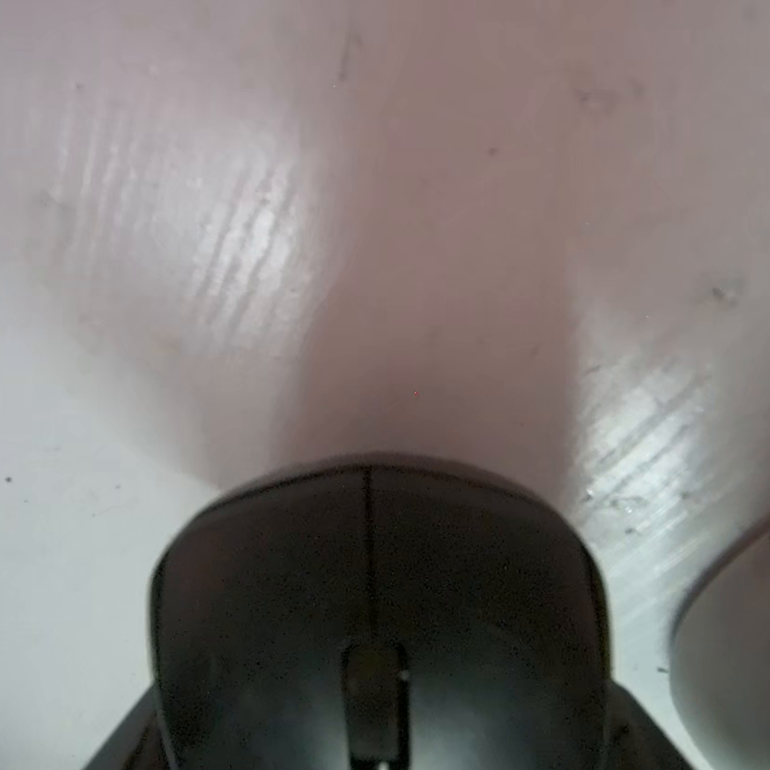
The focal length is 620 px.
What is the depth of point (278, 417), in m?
0.097
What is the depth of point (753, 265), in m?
0.075
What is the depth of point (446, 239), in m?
0.078
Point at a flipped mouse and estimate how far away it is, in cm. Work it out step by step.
Location: (378, 629)
Endpoints: (158, 695), (607, 695)
Size in the image = 607 - 158 = 449 px
Real size ≈ 5.6 cm
Depth = focal length × real size / size in the image = 620 × 5.6 / 449 = 7.7 cm
